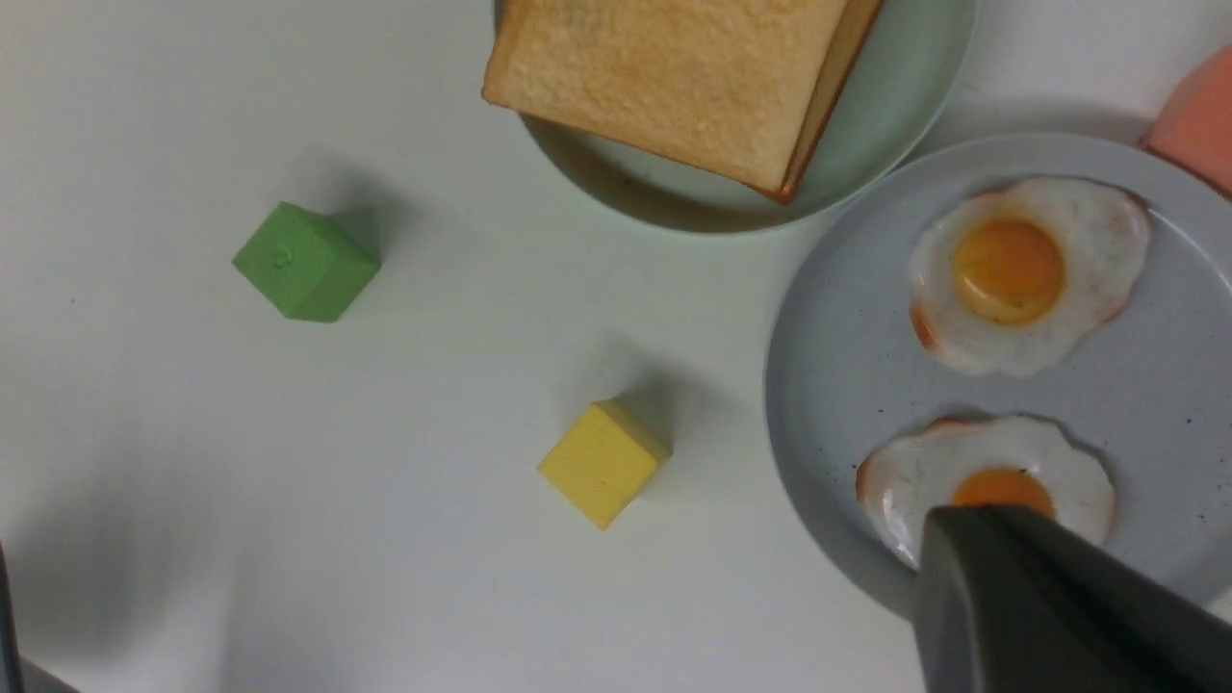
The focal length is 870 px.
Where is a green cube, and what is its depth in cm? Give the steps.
Location: (301, 261)
Edges: (261, 226), (349, 303)
Size in pixels = √((349 − 261)² + (303 − 226)²) = 117 px
Real size ≈ 4.6 cm
Distance from the camera = focal length × real size / size in pixels = 870 × 4.6 / 117 = 34.2 cm
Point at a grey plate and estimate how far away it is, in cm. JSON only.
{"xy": [1136, 396], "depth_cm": 32.5}
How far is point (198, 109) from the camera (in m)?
0.399
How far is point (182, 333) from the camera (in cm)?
39.7
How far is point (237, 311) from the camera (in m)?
0.393
